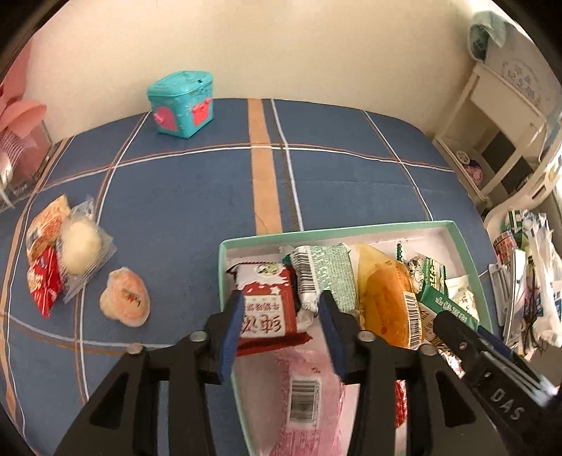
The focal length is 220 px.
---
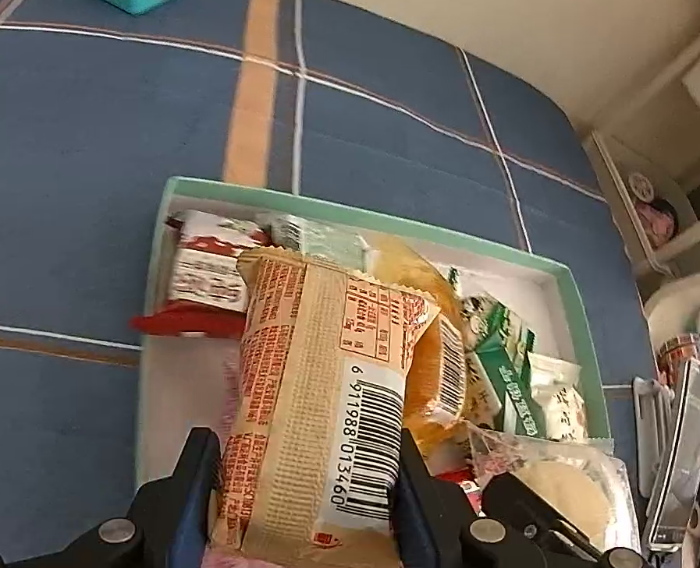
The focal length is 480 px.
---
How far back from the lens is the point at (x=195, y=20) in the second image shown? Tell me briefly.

About 323 mm.

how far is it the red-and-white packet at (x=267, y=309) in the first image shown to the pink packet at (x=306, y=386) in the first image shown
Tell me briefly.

It's about 58 mm.

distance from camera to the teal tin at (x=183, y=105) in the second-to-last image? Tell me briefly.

About 213 mm from the camera.

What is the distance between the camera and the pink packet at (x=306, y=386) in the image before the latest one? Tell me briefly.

Its depth is about 114 mm.

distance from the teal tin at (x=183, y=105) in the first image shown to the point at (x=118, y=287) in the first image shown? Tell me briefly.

Estimated: 223 mm.

